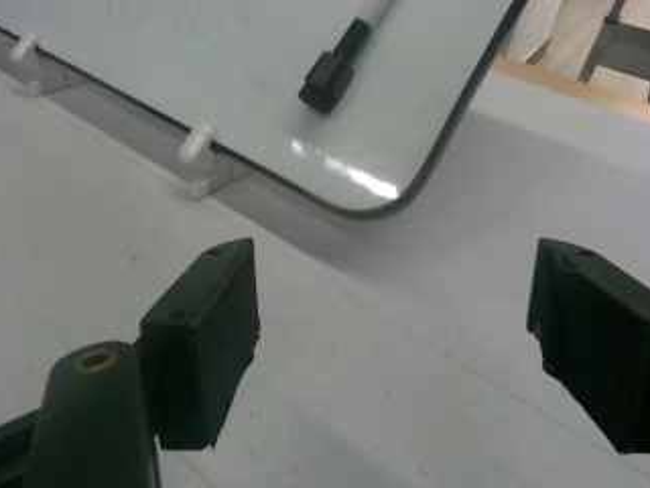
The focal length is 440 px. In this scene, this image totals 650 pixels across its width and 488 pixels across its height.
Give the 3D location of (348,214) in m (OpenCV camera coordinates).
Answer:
(0.011, -0.013, 0.202)

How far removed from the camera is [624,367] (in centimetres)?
7.0

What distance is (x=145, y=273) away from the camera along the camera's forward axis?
21.1 cm

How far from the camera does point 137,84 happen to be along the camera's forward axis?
262mm

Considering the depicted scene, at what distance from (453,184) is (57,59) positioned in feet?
0.873

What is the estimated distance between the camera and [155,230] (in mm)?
232

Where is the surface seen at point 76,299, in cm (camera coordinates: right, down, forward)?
(-10.8, 2.4, 19.9)

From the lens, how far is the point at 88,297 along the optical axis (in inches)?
7.88

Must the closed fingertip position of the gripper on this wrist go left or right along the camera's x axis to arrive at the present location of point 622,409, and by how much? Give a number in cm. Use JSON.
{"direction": "right", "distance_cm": 3.4}

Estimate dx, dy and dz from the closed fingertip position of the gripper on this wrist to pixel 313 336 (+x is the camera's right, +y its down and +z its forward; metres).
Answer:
(-0.021, 0.033, 0.079)

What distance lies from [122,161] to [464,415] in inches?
9.19

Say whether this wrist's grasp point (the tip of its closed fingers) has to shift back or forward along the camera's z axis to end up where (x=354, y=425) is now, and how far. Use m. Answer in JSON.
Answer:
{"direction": "forward", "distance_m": 0.052}

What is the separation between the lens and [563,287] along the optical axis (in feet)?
0.279

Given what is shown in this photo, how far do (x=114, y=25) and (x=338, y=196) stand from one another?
0.631ft

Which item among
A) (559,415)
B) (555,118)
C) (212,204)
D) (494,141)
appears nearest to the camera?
(559,415)

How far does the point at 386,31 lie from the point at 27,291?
7.95 inches

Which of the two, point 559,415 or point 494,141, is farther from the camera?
point 494,141

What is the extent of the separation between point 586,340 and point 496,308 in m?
0.130

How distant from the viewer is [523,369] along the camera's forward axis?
0.182 meters

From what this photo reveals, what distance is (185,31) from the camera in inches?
10.10

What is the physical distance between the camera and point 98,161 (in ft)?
0.886

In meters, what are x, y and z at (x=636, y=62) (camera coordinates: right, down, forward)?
(1.020, -0.596, 1.367)

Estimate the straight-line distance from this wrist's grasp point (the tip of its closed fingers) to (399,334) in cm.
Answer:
8.9

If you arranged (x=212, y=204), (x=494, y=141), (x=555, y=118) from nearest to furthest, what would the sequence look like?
(x=212, y=204)
(x=494, y=141)
(x=555, y=118)

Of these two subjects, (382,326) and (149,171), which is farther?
(149,171)

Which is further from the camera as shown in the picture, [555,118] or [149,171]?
[555,118]
